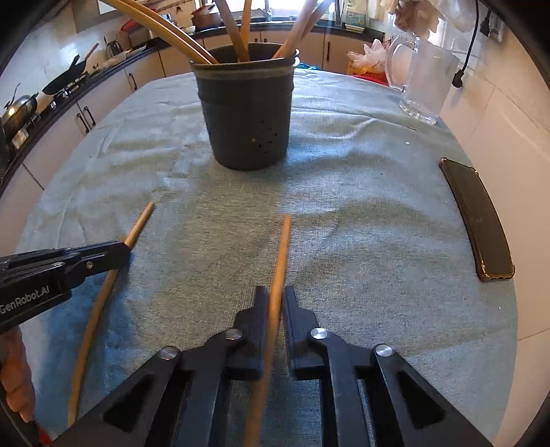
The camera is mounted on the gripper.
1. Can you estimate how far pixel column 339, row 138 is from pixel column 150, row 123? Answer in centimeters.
Close to 26.7cm.
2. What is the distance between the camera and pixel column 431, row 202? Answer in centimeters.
About 16.3cm from the camera.
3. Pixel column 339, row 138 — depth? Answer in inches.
Estimated at 8.1in.
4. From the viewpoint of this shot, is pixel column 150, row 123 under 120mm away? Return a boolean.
False
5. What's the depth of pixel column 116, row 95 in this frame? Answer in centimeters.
Looks like 72.3cm.
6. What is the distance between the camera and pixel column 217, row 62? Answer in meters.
That's 0.120m.
